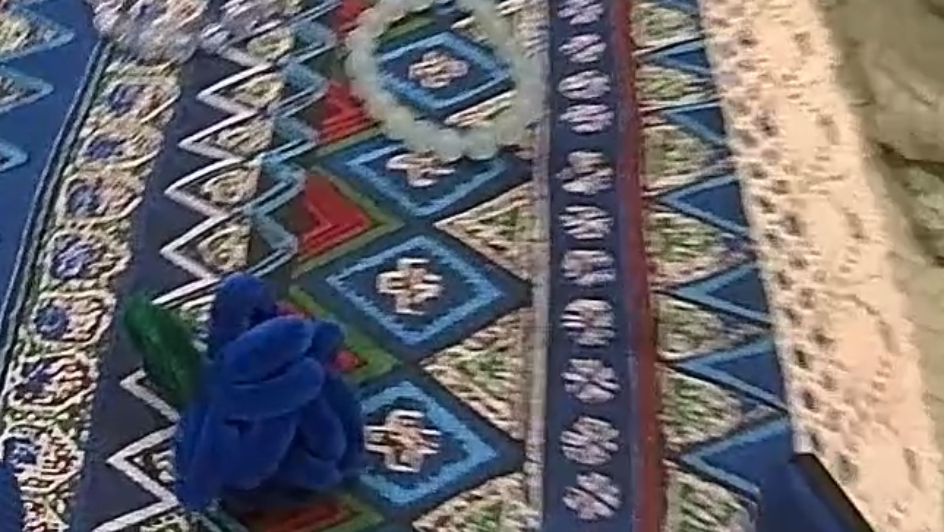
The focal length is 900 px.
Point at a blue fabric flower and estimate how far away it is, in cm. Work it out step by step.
Location: (271, 431)
Opposite edges: (196, 391), (351, 391)
Apparent span = 351 − 196 = 155 px
Physical span ≈ 3.1 cm
Depth = focal length × physical span / apparent span = 900 × 3.1 / 155 = 18.0 cm
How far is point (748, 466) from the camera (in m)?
0.181
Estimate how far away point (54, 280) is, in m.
0.226
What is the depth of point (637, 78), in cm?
24.2
